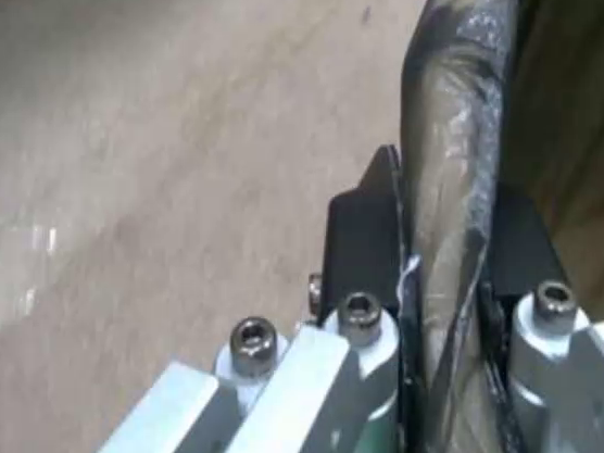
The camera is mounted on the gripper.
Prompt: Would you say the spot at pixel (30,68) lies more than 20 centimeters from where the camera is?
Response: yes

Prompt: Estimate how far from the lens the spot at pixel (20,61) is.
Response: 35.7 centimeters

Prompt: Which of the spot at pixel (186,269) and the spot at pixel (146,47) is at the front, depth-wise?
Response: the spot at pixel (186,269)

